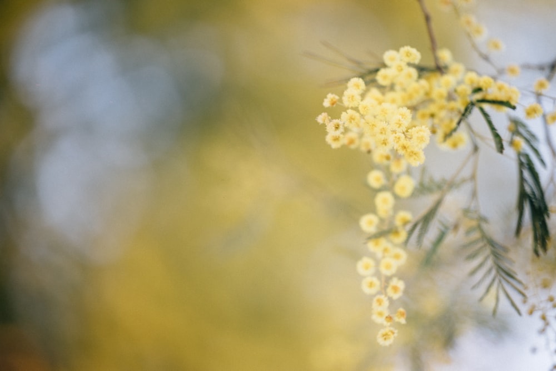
I want to know how far the green leaflet seen at (491, 264) is from the camera. [cm]
15.7
Find the real distance, not the image one, between the surface at (502, 94) and the green leaflet seen at (491, 264). [cm]
6.2
please estimate depth for the surface at (375, 110)
[cm]
14.2
how far between the surface at (483, 89) and the surface at (357, 118)
[cm]
4.7
What's the distance to the surface at (483, 89) from the camera position, in cm?
14.7
Compute the depth of the surface at (357, 118) in camera coordinates. [cm]
14.1
From the camera, how far is the surface at (502, 94), in cm?
14.7
